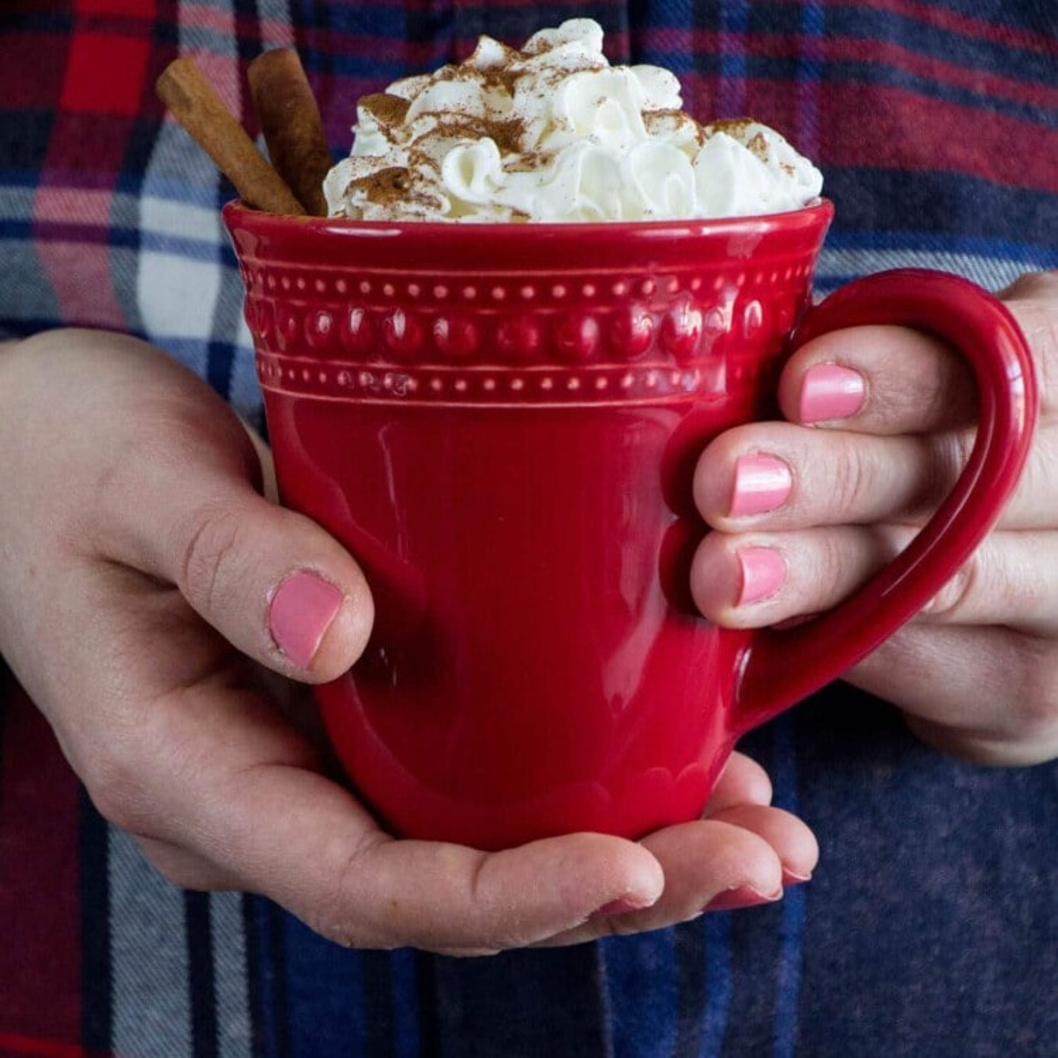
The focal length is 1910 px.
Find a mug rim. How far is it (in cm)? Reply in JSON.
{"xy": [531, 227], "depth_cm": 28.5}
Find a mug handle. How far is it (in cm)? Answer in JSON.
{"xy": [948, 526], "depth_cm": 31.3}
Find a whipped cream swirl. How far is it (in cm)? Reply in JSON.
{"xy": [556, 146], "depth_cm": 31.8}
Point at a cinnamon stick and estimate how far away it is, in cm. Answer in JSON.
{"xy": [291, 124], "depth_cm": 36.0}
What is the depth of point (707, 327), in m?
0.302
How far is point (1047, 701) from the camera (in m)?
0.398
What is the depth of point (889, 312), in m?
0.312
